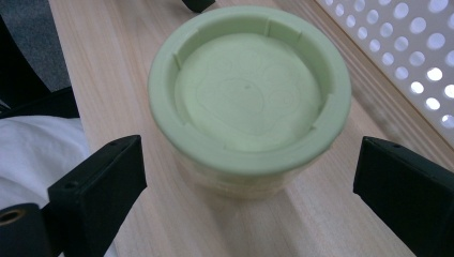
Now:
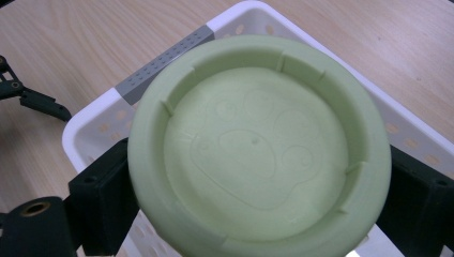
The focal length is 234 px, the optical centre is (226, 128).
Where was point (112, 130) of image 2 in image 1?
out of view
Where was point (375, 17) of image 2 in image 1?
out of view
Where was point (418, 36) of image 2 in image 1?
out of view
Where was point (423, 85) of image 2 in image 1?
out of view
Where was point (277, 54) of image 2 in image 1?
moved
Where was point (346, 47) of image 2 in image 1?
out of view
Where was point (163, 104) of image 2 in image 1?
moved
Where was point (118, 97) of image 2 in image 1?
out of view
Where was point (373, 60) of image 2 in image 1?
out of view
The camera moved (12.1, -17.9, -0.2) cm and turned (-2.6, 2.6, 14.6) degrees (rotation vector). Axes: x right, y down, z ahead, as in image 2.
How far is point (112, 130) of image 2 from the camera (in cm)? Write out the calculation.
In image 1: out of view, so can't triangulate
Estimated depth ≈ 16.8 cm
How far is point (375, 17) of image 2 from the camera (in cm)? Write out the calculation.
In image 1: out of view, so can't triangulate
Estimated depth ≈ 26.4 cm
